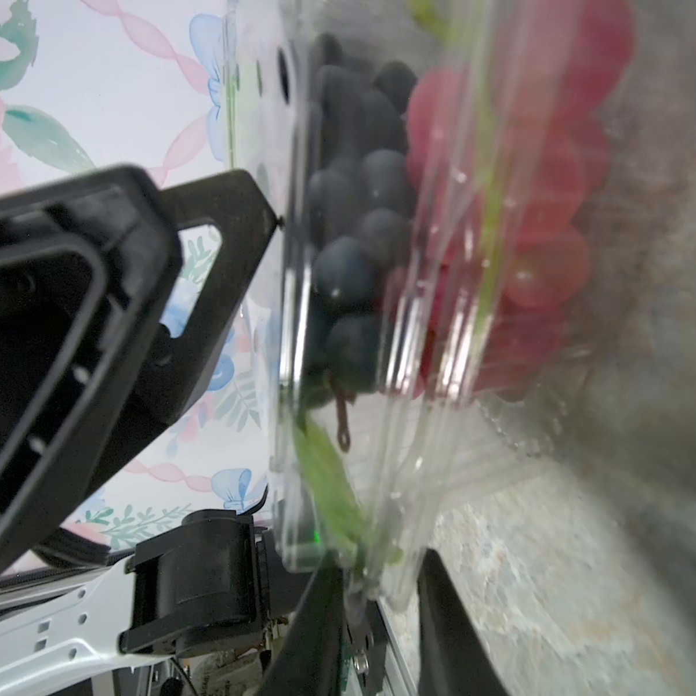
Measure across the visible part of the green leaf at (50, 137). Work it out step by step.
Physical span ≈ 4.9 cm
Endpoints: (37, 159), (59, 123)
Span in pixels = √((59 - 37)² + (159 - 123)²) = 42 px
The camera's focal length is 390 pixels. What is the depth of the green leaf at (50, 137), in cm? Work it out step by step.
Depth = focal length · physical span / span in pixels = 390 · 4.9 / 42 = 45.5 cm
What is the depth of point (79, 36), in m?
0.46
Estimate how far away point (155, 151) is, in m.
0.52
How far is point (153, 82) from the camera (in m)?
0.49
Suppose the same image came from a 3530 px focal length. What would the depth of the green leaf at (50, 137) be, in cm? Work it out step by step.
Depth = focal length · physical span / span in pixels = 3530 · 4.9 / 42 = 411.8 cm
